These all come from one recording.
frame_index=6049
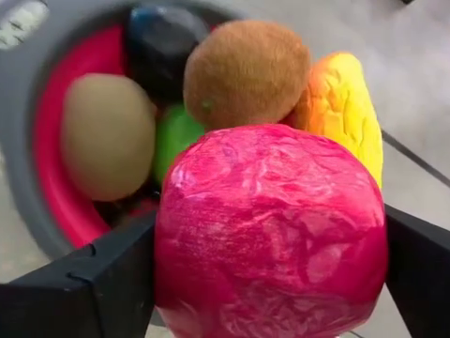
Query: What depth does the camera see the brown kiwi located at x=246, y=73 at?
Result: 5.4 inches
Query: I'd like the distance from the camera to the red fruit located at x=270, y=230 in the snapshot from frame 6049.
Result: 2.9 inches
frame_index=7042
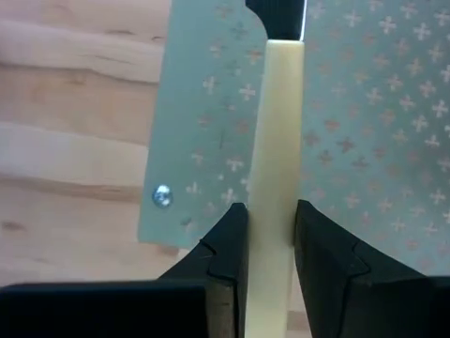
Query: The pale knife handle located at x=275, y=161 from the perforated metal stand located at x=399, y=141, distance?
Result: 2.7 inches
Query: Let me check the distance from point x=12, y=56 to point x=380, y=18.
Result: 11.6 inches
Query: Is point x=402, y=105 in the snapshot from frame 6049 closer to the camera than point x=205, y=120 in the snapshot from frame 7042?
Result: no
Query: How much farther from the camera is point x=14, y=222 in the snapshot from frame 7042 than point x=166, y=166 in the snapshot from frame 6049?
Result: 4.2 inches
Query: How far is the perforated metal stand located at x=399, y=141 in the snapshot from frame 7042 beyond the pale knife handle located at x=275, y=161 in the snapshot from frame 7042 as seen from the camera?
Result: 1.2 inches
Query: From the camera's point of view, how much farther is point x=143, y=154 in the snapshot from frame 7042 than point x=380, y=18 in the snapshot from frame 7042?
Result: 5.9 inches
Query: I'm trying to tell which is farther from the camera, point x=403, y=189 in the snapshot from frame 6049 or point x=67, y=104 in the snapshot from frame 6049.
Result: point x=403, y=189 in the snapshot from frame 6049
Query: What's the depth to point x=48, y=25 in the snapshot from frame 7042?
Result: 10.7 inches
